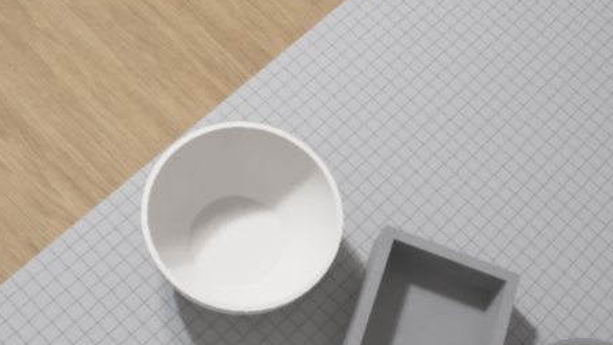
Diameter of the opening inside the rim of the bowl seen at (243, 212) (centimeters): 12.3
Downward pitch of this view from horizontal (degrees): 65
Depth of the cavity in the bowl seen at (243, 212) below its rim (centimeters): 5.5
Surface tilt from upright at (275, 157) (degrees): 22
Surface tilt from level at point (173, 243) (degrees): 48
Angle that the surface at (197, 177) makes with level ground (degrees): 53
